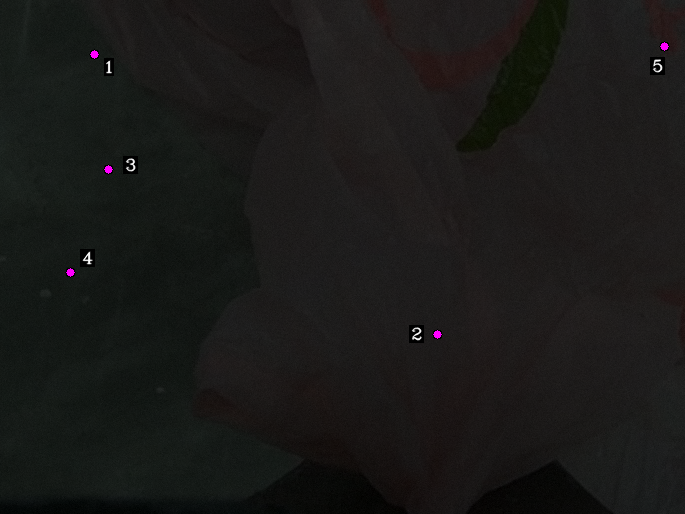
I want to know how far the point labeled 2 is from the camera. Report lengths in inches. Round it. ~4 inches
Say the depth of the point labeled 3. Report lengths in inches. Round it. ~11 inches
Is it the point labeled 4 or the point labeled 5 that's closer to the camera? the point labeled 5
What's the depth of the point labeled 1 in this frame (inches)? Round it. ~11 inches
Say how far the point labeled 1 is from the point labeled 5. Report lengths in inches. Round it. ~7 inches
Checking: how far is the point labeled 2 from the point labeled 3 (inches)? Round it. ~8 inches
